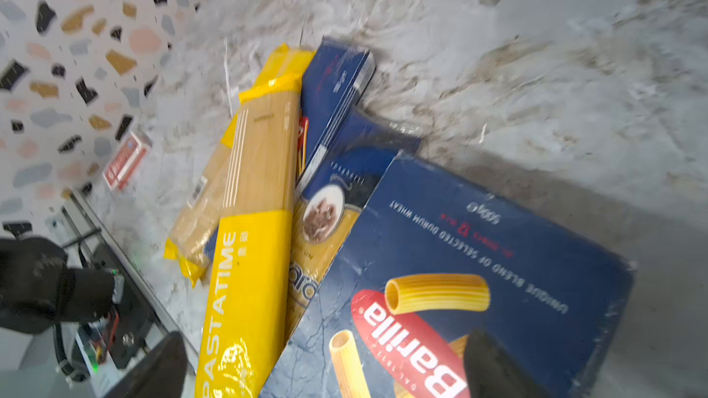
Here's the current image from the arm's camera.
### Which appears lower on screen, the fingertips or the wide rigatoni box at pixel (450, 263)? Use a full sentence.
The fingertips are lower in the 2D image.

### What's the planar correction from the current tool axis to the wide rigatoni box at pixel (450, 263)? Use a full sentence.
In gripper coordinates, pointing the fingers straight at the wide rigatoni box at pixel (450, 263) calls for a shift of 7.3cm right and 5.0cm down.

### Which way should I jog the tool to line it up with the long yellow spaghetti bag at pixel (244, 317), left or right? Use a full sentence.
The long yellow spaghetti bag at pixel (244, 317) is positioned to the gripper's left.

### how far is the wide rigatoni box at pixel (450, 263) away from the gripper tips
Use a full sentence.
The wide rigatoni box at pixel (450, 263) lies roughly 12.4cm from the fingertips.

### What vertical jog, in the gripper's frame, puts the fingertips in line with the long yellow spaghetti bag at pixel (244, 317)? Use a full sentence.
The TCP, moving up or down in the gripper frame to center on the long yellow spaghetti bag at pixel (244, 317), needs to go 14.4cm down.

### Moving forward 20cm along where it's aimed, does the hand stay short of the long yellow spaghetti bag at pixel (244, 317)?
nope

